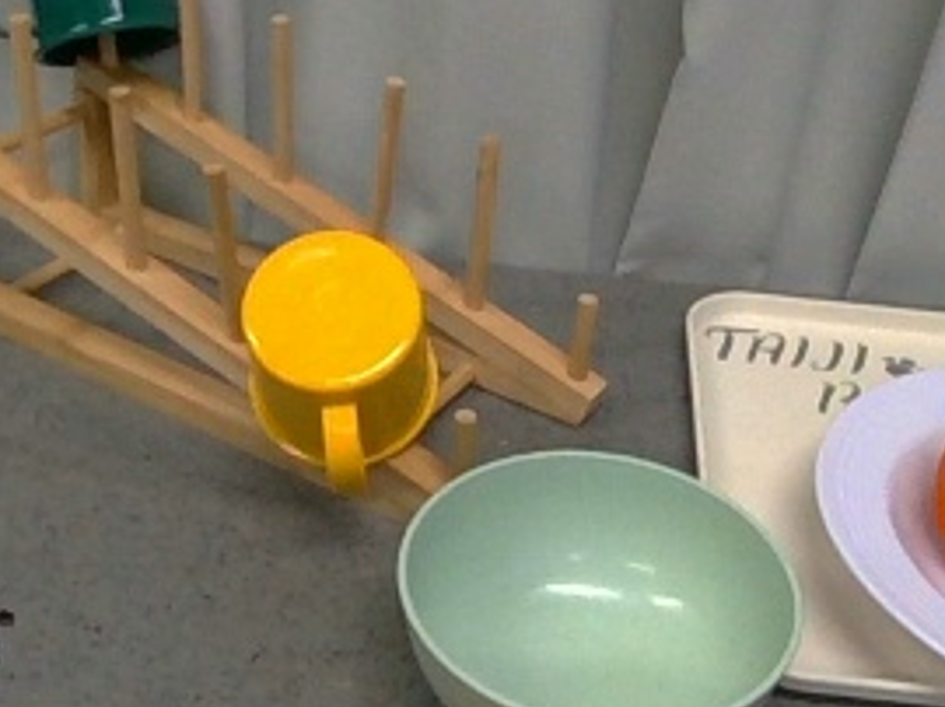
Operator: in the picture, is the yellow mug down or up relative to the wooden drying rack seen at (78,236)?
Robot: down
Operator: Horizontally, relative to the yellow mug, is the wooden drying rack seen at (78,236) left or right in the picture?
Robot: left
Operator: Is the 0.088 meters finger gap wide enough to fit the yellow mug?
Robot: yes
